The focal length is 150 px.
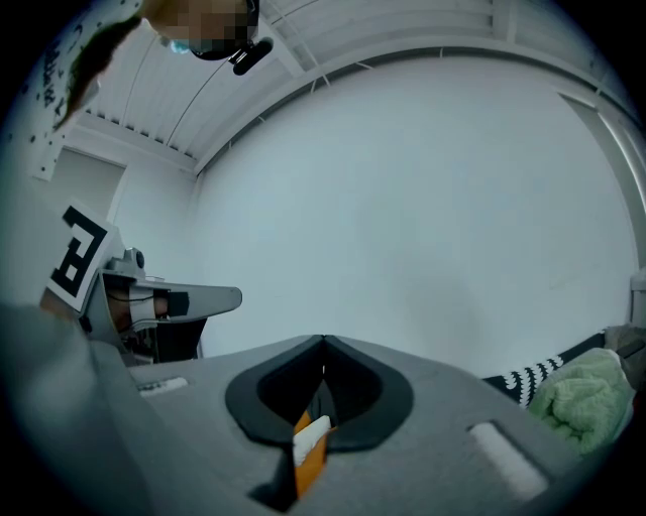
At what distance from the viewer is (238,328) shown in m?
0.876

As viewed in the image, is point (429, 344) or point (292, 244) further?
point (292, 244)

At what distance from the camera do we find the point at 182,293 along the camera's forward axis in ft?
0.337

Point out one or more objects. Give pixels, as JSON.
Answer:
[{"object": "orange cloth", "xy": [309, 463]}]

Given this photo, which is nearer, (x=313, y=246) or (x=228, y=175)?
(x=313, y=246)

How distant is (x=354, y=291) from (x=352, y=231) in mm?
247

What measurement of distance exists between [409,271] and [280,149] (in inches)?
44.48

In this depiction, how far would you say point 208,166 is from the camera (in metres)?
1.715

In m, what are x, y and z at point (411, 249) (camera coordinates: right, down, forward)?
(0.319, -0.037, 0.506)

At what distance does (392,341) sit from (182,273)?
2.176 meters

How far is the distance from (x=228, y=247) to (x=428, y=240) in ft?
4.010

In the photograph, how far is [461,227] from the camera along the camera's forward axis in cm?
42.6

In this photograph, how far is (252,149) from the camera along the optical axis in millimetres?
1135

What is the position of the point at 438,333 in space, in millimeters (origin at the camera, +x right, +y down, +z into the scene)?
(397, 253, 421)

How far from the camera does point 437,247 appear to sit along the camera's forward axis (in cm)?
46.3

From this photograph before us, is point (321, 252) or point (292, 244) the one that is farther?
point (292, 244)

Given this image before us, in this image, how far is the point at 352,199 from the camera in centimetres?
63.7

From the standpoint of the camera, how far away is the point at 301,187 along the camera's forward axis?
0.784m
